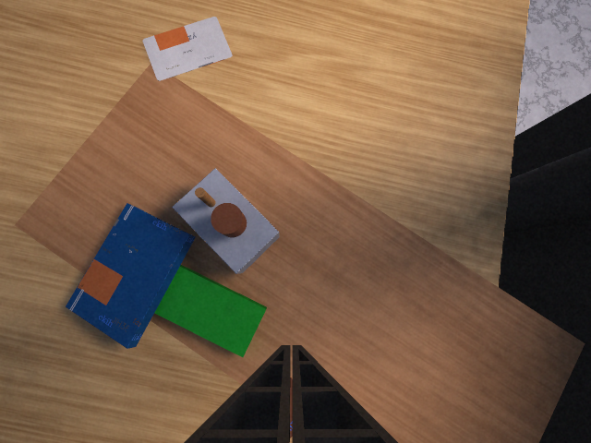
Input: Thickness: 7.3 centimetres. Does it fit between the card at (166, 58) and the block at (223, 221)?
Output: Yep
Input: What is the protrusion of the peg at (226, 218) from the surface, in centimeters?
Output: 2.8
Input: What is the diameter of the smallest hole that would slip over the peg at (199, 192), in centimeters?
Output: 0.8
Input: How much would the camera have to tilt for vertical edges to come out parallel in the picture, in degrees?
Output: 81
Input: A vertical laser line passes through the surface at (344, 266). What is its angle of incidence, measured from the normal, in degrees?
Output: 0
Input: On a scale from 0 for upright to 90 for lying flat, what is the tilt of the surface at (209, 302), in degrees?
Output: 90
